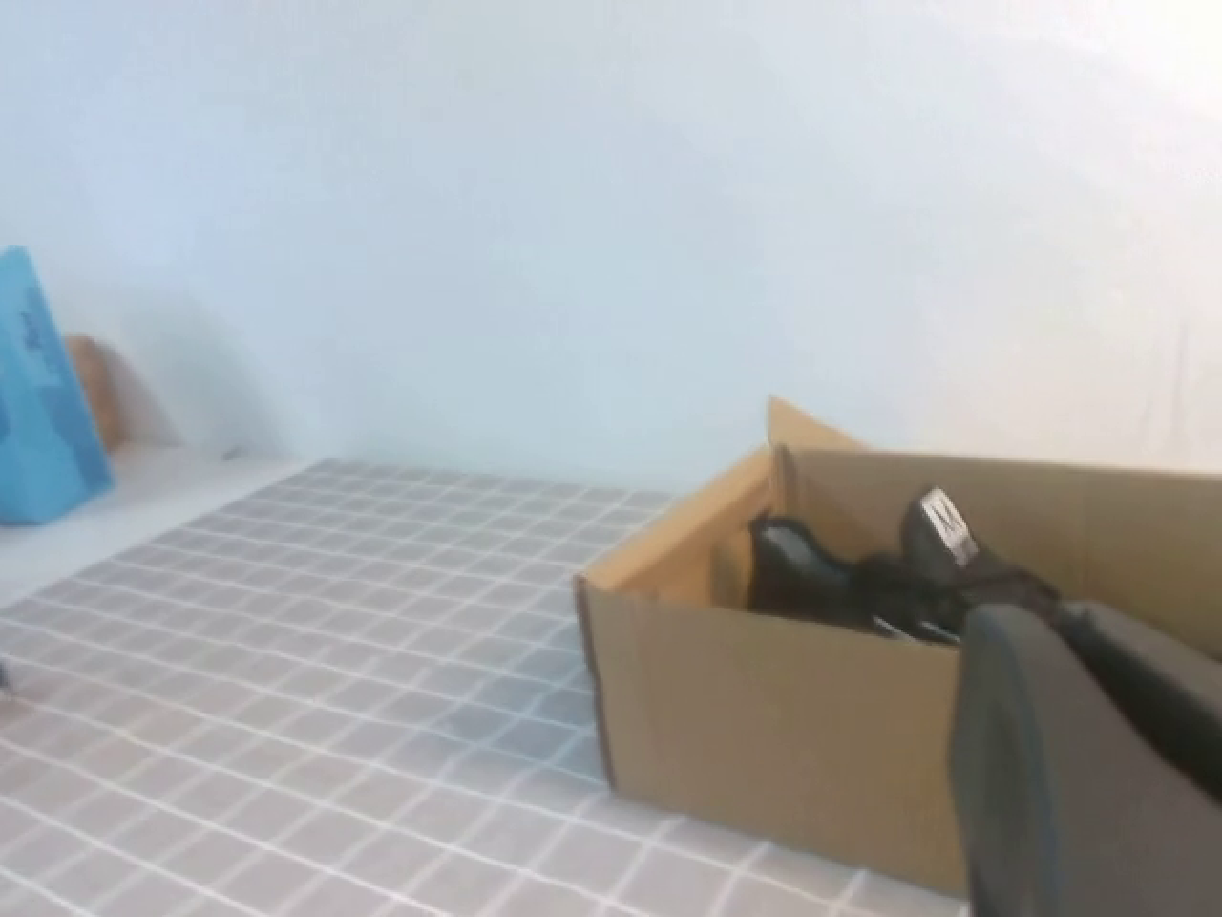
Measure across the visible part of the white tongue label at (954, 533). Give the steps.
True size ≈ 4.0 cm
Opposite edges: (928, 492), (971, 558)
Apparent size = √((971 - 928)² + (558 - 492)²) = 79 px
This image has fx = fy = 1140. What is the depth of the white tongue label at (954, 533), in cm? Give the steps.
Distance = focal length × true size / apparent size = 1140 × 4.0 / 79 = 57.7 cm
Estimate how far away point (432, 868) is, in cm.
57.4
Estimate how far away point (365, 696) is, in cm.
74.8
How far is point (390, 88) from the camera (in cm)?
97.9
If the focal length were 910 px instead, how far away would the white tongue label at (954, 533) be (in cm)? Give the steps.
Distance = focal length × true size / apparent size = 910 × 4.0 / 79 = 46.1 cm
